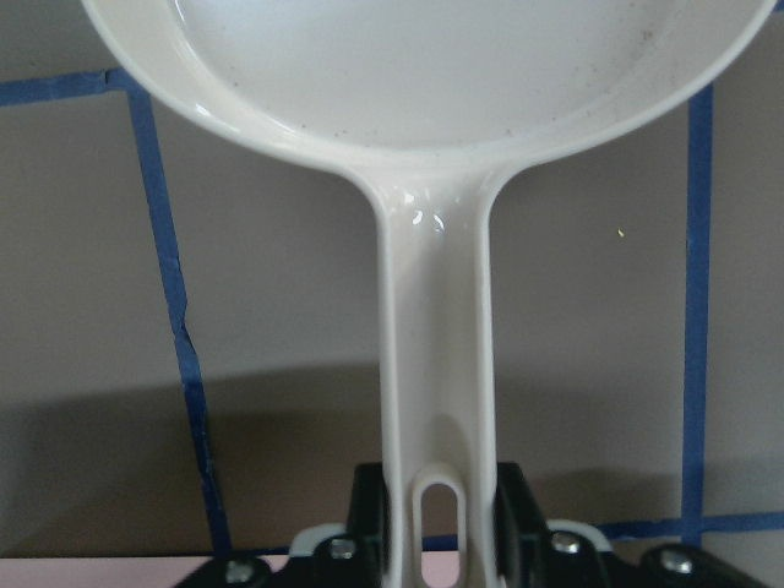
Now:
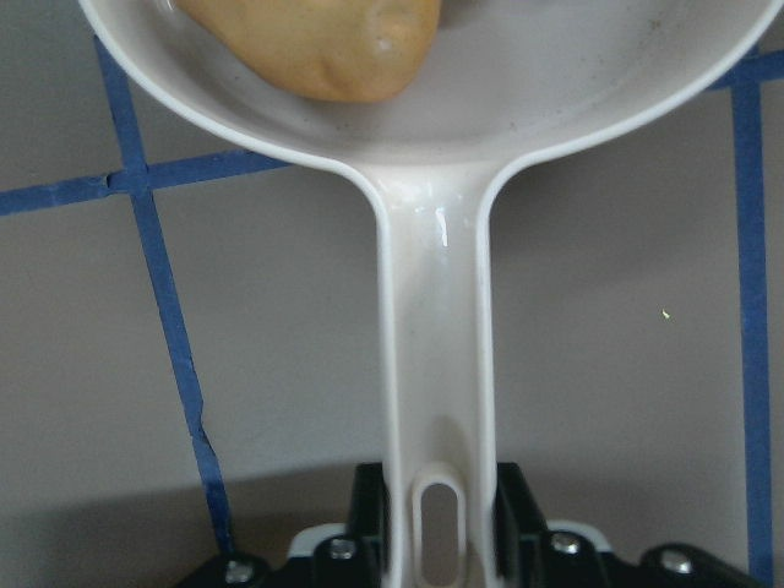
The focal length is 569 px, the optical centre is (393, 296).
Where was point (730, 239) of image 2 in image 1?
[682, 168]
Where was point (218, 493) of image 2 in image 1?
[197, 392]
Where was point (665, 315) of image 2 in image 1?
[620, 231]
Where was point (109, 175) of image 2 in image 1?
[107, 72]
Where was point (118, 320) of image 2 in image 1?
[108, 216]
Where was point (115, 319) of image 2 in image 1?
[105, 215]
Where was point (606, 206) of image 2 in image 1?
hidden
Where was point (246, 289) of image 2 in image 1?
[236, 192]
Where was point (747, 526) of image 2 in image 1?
[682, 435]
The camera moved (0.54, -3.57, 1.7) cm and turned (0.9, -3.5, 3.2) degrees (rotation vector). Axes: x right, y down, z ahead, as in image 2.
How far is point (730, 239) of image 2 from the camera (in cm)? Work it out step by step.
In image 1: (682, 168)
Lens distortion: small
Corrected for the turn = (682, 168) rotated by (-0.9, 3.5, -3.2) degrees = (718, 156)
Parallax in y = 156 - 239 = -83 px
Pixels from centre = 156 - 296 = -140 px
Depth = (focal length · move down - pixels from centre · move ahead) / parallax = (569 · (-3.57) - (-140) · 1.7) / (-83) = (-2031.33 - (-238)) / (-83) = -1793.33 / (-83) = 21.6 cm
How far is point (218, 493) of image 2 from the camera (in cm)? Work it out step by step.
In image 1: (197, 392)
Lens distortion: small
Corrected for the turn = (197, 392) rotated by (-0.9, 3.5, -3.2) degrees = (240, 409)
Parallax in y = 409 - 493 = -84 px
Pixels from centre = 409 - 296 = 113 px
Depth = (focal length · move down - pixels from centre · move ahead) / parallax = (569 · (-3.57) - 113 · 1.7) / (-84) = (-2031.33 - 192.1) / (-84) = -2223.43 / (-84) = 26.5 cm
